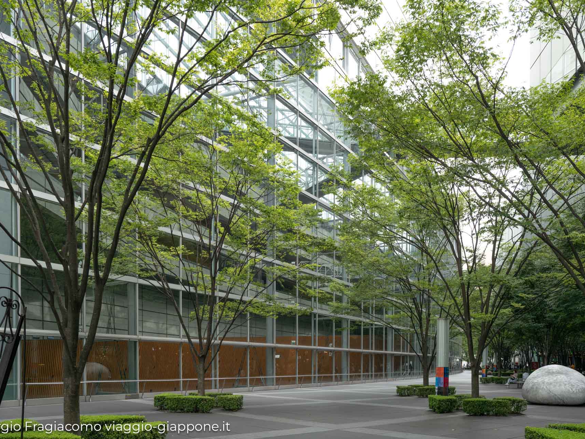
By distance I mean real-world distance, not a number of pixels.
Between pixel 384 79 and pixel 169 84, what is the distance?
12791 millimetres

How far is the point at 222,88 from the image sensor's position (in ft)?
99.8

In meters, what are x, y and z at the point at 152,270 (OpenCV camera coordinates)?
(-4.97, 1.82, 20.02)

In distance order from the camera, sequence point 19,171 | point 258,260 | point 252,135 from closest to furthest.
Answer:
point 19,171, point 252,135, point 258,260

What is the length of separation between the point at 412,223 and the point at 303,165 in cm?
1208

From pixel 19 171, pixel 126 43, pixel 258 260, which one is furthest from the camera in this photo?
pixel 258 260

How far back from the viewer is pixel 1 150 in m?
18.7

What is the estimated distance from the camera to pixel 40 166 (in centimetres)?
1070

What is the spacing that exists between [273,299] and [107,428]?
12476 millimetres

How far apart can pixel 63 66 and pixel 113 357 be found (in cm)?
1134

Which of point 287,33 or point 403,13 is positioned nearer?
point 287,33

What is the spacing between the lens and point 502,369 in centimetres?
6595

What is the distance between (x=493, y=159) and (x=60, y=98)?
11553mm

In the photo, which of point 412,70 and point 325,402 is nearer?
point 412,70

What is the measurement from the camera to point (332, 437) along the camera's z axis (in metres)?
13.4

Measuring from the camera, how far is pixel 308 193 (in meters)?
35.5

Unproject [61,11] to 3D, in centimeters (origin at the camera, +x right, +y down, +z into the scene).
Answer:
(-419, -376, 1019)

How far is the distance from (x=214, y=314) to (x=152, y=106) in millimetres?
13708

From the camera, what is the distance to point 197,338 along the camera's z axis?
23.4m

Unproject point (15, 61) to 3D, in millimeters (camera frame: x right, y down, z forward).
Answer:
(-5452, -3109, 11064)

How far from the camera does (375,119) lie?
49.0 feet

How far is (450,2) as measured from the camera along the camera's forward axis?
12.7 m

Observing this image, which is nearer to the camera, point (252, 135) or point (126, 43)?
point (126, 43)
